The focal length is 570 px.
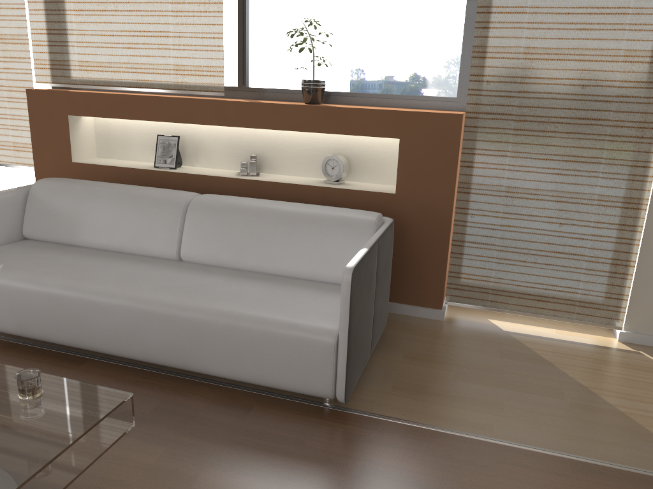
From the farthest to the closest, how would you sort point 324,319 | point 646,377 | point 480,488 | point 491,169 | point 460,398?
point 491,169 → point 646,377 → point 460,398 → point 324,319 → point 480,488

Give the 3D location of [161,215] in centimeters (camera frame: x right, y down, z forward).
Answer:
(-90, -16, 309)

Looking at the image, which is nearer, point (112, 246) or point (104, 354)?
point (104, 354)

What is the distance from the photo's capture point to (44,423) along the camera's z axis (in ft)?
5.73

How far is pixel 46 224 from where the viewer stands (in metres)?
3.29

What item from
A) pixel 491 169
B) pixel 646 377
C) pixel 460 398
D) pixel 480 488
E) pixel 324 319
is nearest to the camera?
pixel 480 488

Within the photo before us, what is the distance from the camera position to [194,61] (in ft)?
11.5

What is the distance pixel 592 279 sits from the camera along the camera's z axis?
10.3 ft

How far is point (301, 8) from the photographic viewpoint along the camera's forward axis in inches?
137

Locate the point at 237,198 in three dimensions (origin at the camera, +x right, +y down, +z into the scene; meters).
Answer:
(-0.48, -0.25, 3.07)

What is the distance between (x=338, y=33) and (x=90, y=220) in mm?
1844

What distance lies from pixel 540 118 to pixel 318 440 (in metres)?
2.02

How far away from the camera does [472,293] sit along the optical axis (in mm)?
3364

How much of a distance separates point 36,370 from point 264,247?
50.0 inches

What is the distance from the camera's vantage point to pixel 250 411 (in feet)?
7.81

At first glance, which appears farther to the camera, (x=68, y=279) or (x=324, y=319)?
(x=68, y=279)

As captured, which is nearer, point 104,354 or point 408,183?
point 104,354

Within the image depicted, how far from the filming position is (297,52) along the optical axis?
3568mm

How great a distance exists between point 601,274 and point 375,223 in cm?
134

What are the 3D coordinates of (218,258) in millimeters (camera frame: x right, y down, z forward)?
(-570, 76, 2984)

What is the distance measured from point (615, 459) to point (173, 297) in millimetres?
1921

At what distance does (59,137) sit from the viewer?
3.85 m

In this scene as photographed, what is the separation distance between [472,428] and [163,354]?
1.38 m
